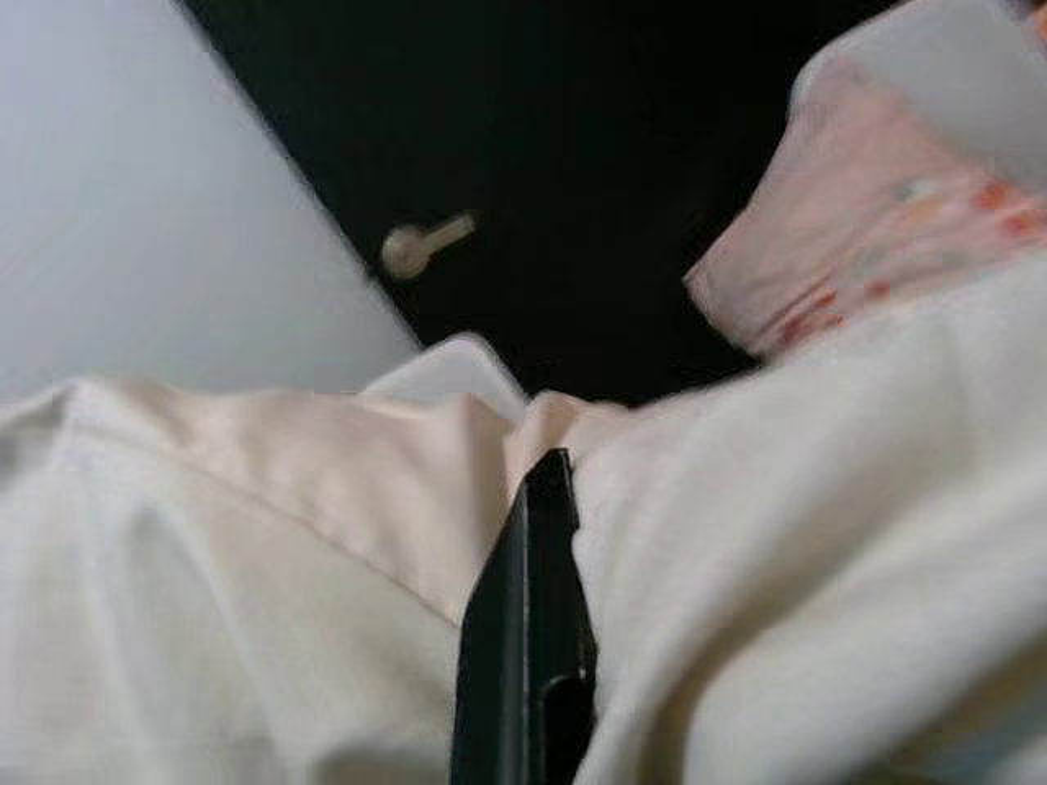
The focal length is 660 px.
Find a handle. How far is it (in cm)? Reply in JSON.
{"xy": [422, 246], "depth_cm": 98.2}
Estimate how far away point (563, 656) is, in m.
0.07
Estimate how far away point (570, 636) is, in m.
0.07
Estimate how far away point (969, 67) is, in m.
0.86
